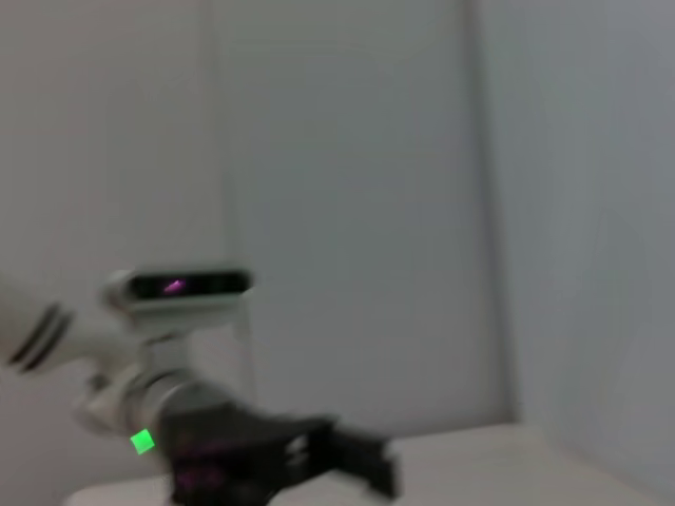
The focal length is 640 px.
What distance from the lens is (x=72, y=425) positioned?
0.810 meters

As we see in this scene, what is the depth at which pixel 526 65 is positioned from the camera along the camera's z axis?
2.779 ft

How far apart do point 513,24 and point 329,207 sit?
0.347 metres

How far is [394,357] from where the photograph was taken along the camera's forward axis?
916 mm

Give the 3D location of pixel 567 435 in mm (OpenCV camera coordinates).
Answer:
(298, 242, 861)

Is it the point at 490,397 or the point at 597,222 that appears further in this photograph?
the point at 490,397

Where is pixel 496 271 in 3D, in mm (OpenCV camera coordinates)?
(227, 25, 957)

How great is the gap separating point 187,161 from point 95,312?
0.223m

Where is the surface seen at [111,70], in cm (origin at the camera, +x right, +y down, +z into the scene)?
(-29.3, -23.2, 80.9)

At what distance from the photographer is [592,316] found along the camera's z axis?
31.00 inches

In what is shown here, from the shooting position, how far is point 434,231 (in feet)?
3.043

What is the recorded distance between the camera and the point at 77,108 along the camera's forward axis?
0.797 meters

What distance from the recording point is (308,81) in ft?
2.876

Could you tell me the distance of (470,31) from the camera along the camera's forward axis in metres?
0.943

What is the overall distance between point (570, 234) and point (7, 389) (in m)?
0.717

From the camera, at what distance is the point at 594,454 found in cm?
81.3

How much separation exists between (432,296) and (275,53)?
1.330ft

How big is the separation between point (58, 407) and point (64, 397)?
0.013 metres

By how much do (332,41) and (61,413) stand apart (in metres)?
0.602
